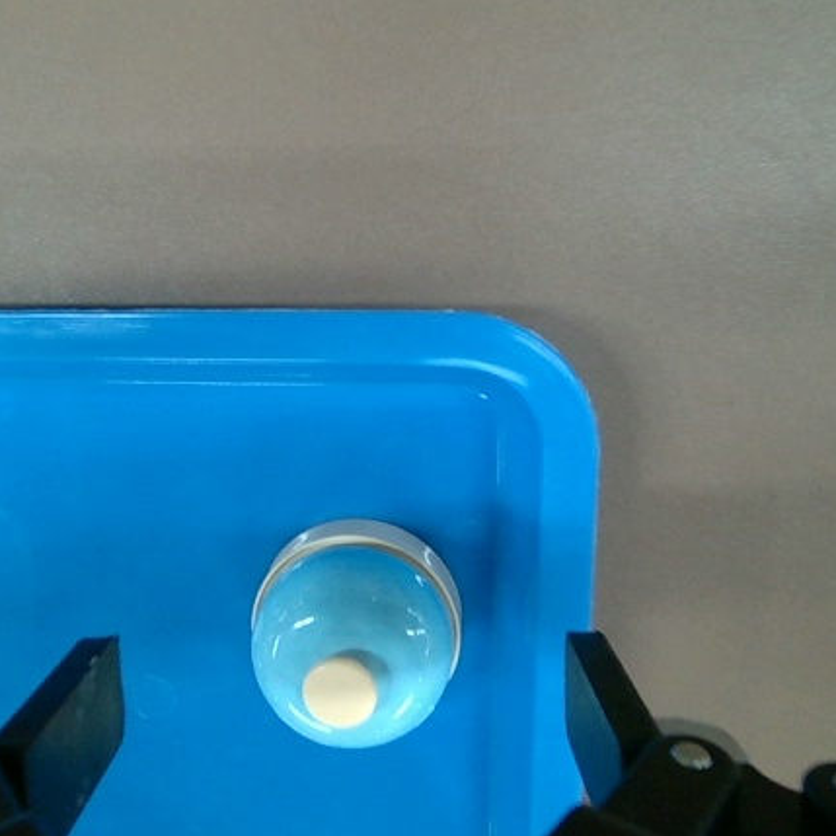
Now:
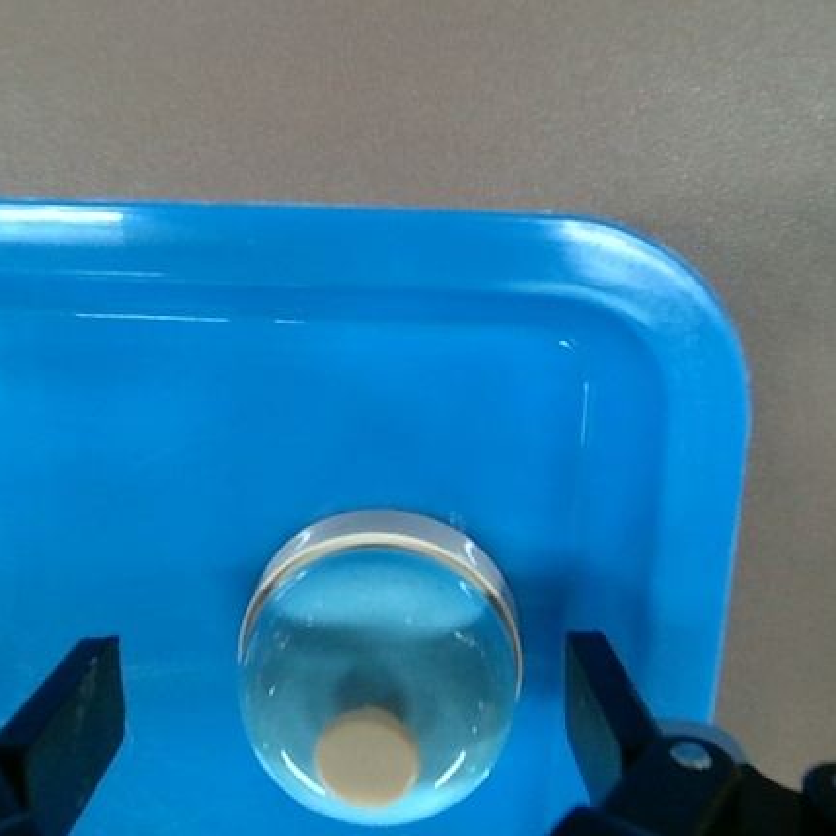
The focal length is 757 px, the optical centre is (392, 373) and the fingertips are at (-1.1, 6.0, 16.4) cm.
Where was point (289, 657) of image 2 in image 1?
[285, 627]
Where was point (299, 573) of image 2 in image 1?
[295, 565]
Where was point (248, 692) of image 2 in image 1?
[257, 653]
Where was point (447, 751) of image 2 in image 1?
[401, 689]
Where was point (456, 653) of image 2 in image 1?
[406, 620]
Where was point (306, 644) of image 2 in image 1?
[298, 617]
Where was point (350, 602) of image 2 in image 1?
[329, 585]
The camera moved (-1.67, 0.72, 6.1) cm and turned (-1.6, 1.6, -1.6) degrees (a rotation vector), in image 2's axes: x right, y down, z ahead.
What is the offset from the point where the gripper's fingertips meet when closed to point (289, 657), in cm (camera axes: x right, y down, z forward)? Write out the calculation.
Match in image 1: (285, 627)
Lens distortion: small
Without the rotation = (285, 627) rotated by (1.6, -1.6, 1.6) degrees = (258, 601)
Shift in y = 601 - 657 = -56 px
Pixels from centre = 601 - 373 = 228 px
Depth = (focal length · move down - pixels from centre · move ahead) / shift = (757 · 0.72 - 228 · 6.1) / (-56) = (545.04 - 1390.8) / (-56) = -845.76 / (-56) = 15.1 cm
Right of the camera = (x - centre x) · depth / focal length = (289 - 392) · 15.1 / 757 = -2.1 cm
Down from the camera = (y - centre y) · depth / focal length = (657 - 373) · 15.1 / 757 = 5.7 cm
From the fingertips = (right, down, depth) - fingertips = (-2.1, 5.7, 15.1) - (-1.1, 6.0, 16.4) = (-1.0, -0.3, -1.3) cm
Between the fingers? yes
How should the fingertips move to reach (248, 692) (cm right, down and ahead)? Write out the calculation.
Match in image 1: (257, 653)
Lens distortion: small
Without the rotation = (257, 653) rotated by (1.6, -1.6, 1.6) degrees = (229, 627)
Shift in y = 627 - 692 = -65 px
Pixels from centre = 627 - 373 = 254 px
Depth = (focal length · move down - pixels from centre · move ahead) / shift = (757 · 0.72 - 254 · 6.1) / (-65) = (545.04 - 1549.4) / (-65) = -1004.36 / (-65) = 15.5 cm
Right of the camera = (x - centre x) · depth / focal length = (248 - 392) · 15.5 / 757 = -2.9 cm
Down from the camera = (y - centre y) · depth / focal length = (692 - 373) · 15.5 / 757 = 6.5 cm
From the fingertips = (right, down, depth) - fingertips = (-2.9, 6.5, 15.5) - (-1.1, 6.0, 16.4) = (-1.8, 0.5, -0.9) cm
Between the fingers? yes
